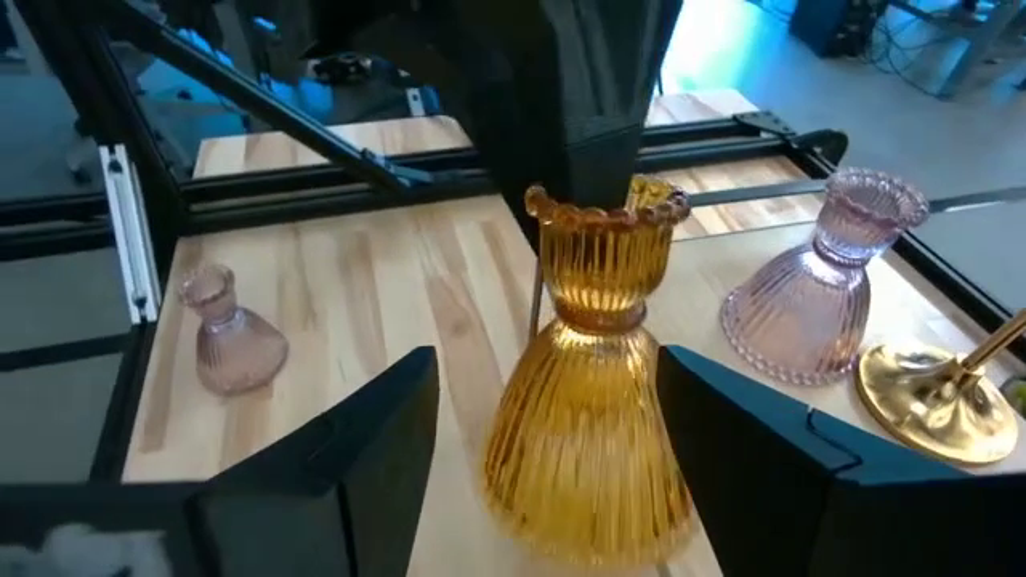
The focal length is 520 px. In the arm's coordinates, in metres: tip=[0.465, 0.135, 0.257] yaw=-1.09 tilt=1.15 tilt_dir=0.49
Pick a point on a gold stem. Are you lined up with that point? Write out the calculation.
Gold stem: at (1005, 334)
Spot straight below the gripper: (555, 436)
Error right in the picture ≈ 0.191 m
Error up in the picture ≈ 0.072 m
Picture right, in the arm's axes = (cos(yaw), sin(yaw)) = (cos(-1.09), sin(-1.09)) = (0.462, -0.887)
Picture up, in the arm's axes = (-sin(yaw), cos(yaw)) = (0.887, 0.462)
Move = error right × picture right + error up × picture up = 0.191 × (0.462, -0.887) + 0.072 × (0.887, 0.462) = (0.152, -0.136) m
Target = tip + move = (0.465, 0.135) + (0.152, -0.136) = (0.617, -0.001) m
Distance to move = √(0.152² + (-0.136)²) = 0.204 m
Lined up (within 0.02 m)? 0.204 ≥ 0.02, so no
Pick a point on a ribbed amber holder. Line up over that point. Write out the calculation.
Ribbed amber holder: at (585, 491)
Spot straight below the gripper: (555, 436)
Error right in the picture ≈ 0.007 m
Error up in the picture ≈ -0.010 m
Picture right, in the arm's axes = (cos(yaw), sin(yaw)) = (cos(-1.09), sin(-1.09)) = (0.462, -0.887)
Picture up, in the arm's axes = (-sin(yaw), cos(yaw)) = (0.887, 0.462)
Move = error right × picture right + error up × picture up = 0.007 × (0.462, -0.887) + (-0.010) × (0.887, 0.462) = (-0.006, -0.011) m
Target = tip + move = (0.465, 0.135) + (-0.006, -0.011) = (0.459, 0.124) m
Distance to move = √((-0.006)² + (-0.011)²) = 0.013 m
Lined up already (within 0.02 m)? 0.013 < 0.02, so yes
